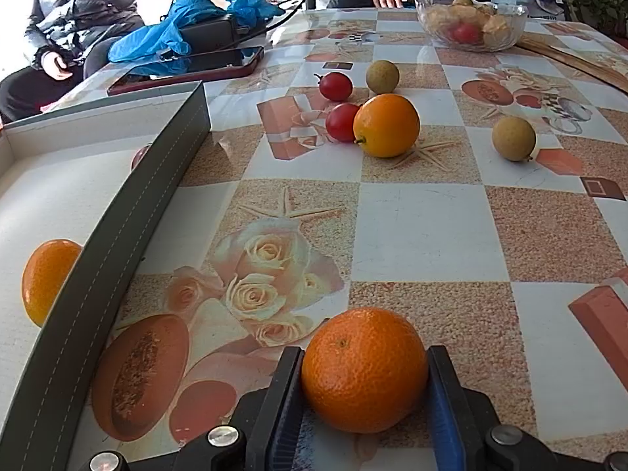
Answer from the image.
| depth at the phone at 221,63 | 0.347 m |
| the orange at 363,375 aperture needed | 0.034 m |
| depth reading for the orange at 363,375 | 0.098 m |
